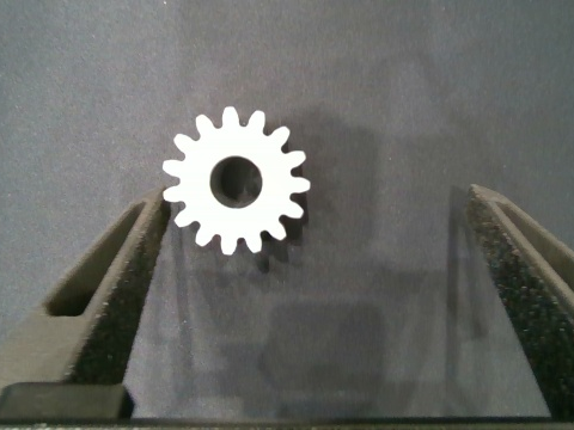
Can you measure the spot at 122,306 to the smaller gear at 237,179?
About 58 mm
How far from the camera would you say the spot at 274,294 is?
About 141 mm
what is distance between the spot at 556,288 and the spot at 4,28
About 176 mm
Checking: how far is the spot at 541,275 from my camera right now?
About 88 mm
